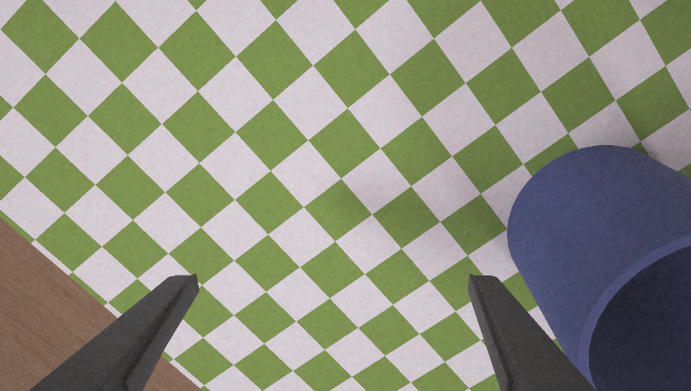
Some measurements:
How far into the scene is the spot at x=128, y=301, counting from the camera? 0.222 m
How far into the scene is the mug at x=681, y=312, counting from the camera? 0.172 m
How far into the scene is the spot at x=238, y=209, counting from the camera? 0.202 m
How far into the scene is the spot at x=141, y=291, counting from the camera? 0.220 m
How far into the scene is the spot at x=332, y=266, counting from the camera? 0.209 m
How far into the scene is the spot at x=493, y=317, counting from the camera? 0.098 m
